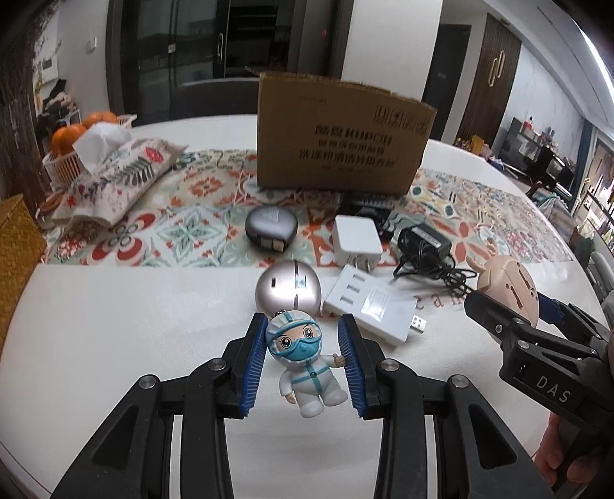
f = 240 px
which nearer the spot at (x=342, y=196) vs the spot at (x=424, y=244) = the spot at (x=424, y=244)
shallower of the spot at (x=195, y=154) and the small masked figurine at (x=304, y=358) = the small masked figurine at (x=304, y=358)
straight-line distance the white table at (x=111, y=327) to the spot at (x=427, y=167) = 617mm
